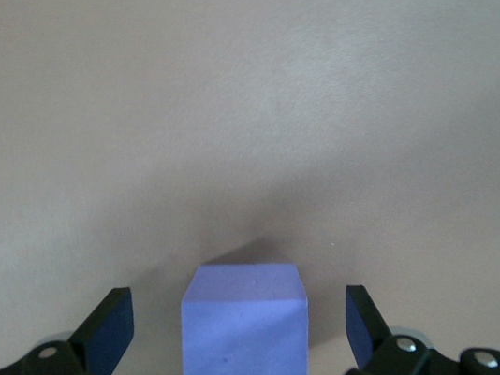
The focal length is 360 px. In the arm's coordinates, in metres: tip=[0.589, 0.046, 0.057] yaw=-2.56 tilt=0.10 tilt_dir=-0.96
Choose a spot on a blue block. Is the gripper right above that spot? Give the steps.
Blue block: pixel (245, 321)
Going straight down, the gripper lands at: (245, 255)
Offset right in the image ≈ 0.002 m
Offset up in the image ≈ -0.016 m
Image right, in the arm's axes = (cos(yaw), sin(yaw)) = (cos(-2.56), sin(-2.56)) = (-0.836, -0.549)
Image up, in the arm's axes = (-sin(yaw), cos(yaw)) = (0.549, -0.836)
Move = offset right × image right + offset up × image up = 0.002 × (-0.836, -0.549) + (-0.016) × (0.549, -0.836) = (-0.010, 0.012) m
Goal = tip + move = (0.589, 0.046) + (-0.010, 0.012) = (0.579, 0.058) m
Length of the move = √((-0.010)² + 0.012²) = 0.016 m
Lined up (within 0.02 m)? 0.016 < 0.02, so yes
